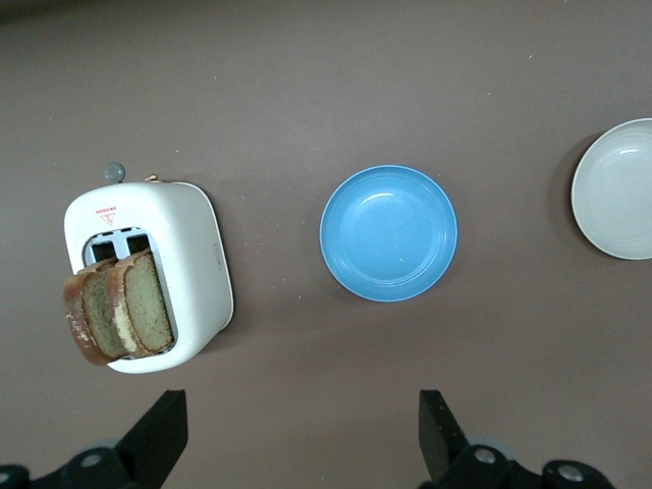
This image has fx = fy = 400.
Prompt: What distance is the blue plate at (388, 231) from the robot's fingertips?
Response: Looks like 44.5 cm.

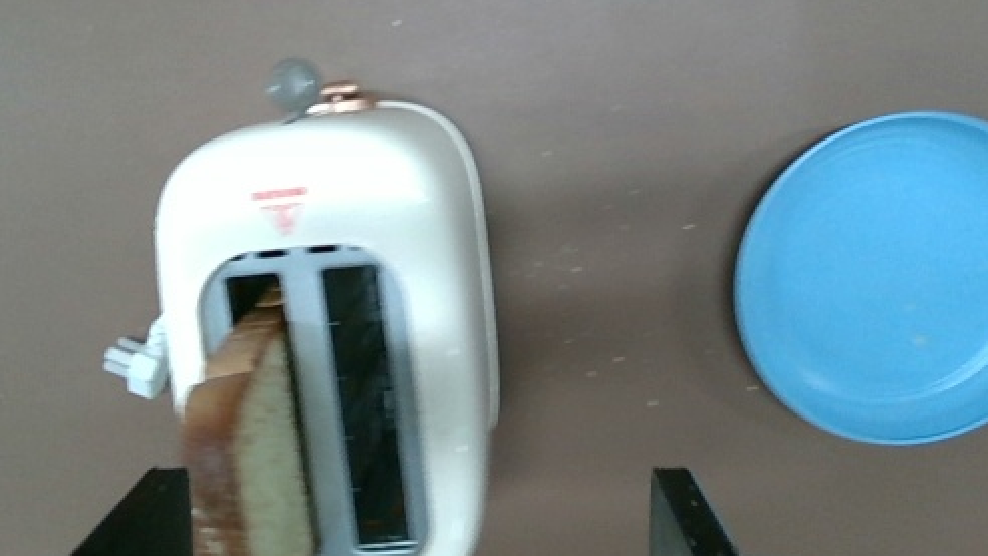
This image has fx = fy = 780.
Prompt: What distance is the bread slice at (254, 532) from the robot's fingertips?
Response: Looks like 14.5 cm.

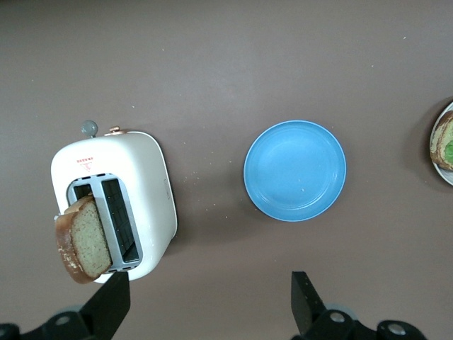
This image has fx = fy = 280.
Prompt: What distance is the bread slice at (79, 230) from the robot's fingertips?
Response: Looks like 26.4 cm.

